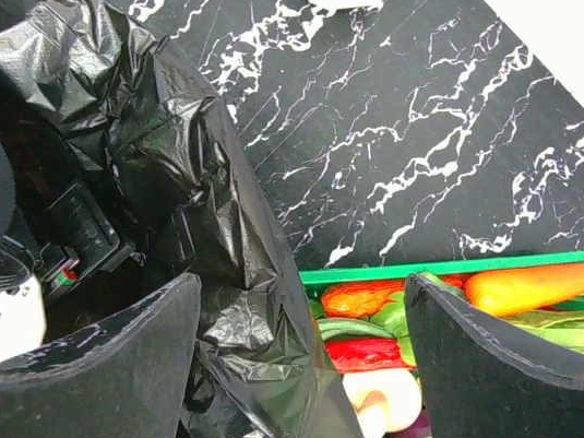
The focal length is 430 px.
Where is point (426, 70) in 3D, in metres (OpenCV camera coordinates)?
(0.155, -0.171, 0.489)

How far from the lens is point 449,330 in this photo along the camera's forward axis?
101 millimetres

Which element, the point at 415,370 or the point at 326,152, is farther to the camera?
the point at 326,152

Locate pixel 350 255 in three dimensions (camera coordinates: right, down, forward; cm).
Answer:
(6.4, 3.9, 46.2)

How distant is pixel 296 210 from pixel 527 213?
278 mm

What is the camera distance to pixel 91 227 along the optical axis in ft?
0.750

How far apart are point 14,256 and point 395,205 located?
1.196 ft

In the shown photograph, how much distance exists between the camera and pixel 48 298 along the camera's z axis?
22.0 centimetres

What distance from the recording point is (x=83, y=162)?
23.0 centimetres

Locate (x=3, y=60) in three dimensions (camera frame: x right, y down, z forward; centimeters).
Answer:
(-12.4, -6.8, 18.9)

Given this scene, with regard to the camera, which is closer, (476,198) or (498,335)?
(498,335)

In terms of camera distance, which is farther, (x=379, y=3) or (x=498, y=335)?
(x=379, y=3)

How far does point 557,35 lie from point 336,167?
0.295 m

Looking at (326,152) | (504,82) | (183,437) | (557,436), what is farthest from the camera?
(504,82)

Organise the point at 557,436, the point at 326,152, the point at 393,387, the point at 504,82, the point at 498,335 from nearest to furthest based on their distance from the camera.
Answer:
1. the point at 557,436
2. the point at 498,335
3. the point at 393,387
4. the point at 326,152
5. the point at 504,82

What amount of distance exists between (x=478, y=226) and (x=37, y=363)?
48.6 centimetres

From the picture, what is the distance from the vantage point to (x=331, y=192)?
0.464 m

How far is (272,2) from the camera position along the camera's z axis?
469mm

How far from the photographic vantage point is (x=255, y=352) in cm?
18.1

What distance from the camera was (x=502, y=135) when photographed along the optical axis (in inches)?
19.57

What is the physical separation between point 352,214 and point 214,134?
0.981ft

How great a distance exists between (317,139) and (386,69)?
0.116 meters

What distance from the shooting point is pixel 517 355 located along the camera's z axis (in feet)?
0.246
